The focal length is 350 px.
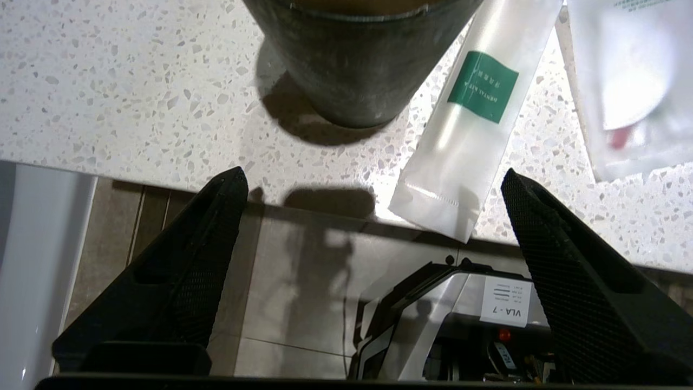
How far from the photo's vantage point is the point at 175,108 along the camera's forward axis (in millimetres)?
183

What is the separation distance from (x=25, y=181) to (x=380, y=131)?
1.520ft

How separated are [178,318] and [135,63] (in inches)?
6.36

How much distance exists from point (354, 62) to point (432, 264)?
1.06 meters

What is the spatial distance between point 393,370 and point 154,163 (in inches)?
30.67

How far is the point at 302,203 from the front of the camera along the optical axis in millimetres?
178

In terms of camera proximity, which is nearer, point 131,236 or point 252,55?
point 252,55

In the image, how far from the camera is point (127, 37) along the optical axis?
187mm

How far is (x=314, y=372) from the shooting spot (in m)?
1.10

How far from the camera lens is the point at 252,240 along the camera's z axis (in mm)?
1066

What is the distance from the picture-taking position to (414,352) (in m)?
0.81

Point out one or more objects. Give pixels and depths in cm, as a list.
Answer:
- dental kit packet (471, 124): 16.9 cm

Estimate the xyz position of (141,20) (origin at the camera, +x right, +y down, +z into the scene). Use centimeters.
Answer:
(-11.1, -9.7, 18.7)

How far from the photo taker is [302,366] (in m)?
1.12

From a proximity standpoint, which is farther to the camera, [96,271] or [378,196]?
[96,271]

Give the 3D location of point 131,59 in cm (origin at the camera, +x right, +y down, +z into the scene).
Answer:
(-11.4, -7.5, 18.6)

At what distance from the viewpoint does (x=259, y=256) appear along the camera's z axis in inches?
43.78

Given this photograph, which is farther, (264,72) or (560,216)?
(264,72)
